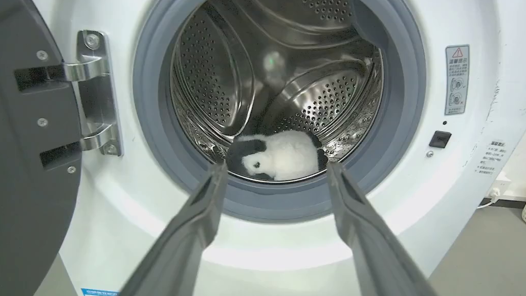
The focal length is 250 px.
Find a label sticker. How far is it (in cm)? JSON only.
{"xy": [456, 51], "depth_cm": 26.5}
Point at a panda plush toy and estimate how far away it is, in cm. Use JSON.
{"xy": [281, 156], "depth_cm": 51.4}
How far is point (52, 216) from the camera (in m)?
0.248
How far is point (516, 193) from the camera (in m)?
1.051
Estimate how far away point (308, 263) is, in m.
0.398
